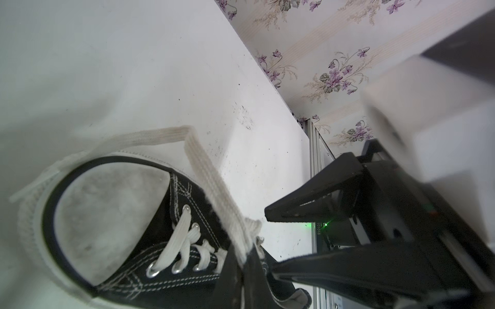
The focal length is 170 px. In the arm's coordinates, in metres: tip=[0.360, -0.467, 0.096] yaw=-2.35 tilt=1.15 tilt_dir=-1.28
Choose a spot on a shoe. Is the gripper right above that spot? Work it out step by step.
Shoe: pixel (117, 219)
Going straight down, the gripper lands at: (200, 249)
Gap right in the image ≈ -0.054 m
Gap up in the image ≈ 0.014 m
Image right, in the arm's axes = (cos(yaw), sin(yaw)) = (cos(-2.35), sin(-2.35)) = (-0.703, -0.711)
Image up, in the arm's axes = (-sin(yaw), cos(yaw)) = (0.711, -0.703)
Move = gap right × image right + gap up × image up = -0.054 × (-0.703, -0.711) + 0.014 × (0.711, -0.703) = (0.048, 0.029) m
Goal = tip + move = (0.360, -0.467) + (0.048, 0.029) = (0.408, -0.438) m
Distance to move = √(0.048² + 0.029²) = 0.056 m
Lined up (within 0.02 m)? 0.056 ≥ 0.02, so no
